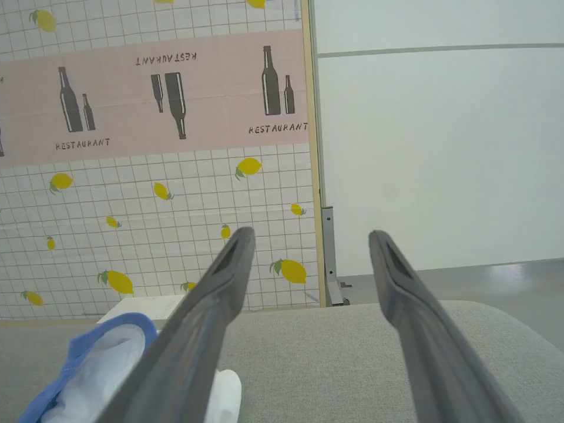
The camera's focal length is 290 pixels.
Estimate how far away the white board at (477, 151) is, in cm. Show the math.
True span ≈ 81.8 cm
Endpoints: (477, 37), (477, 264)
Span in the image = 264 - 37 = 227 px
Distance from the camera = focal length × true span / span in the image = 290 × 81.8 / 227 = 104.5 cm
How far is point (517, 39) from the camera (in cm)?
93.3
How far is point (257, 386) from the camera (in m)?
0.313
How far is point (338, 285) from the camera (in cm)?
110.7
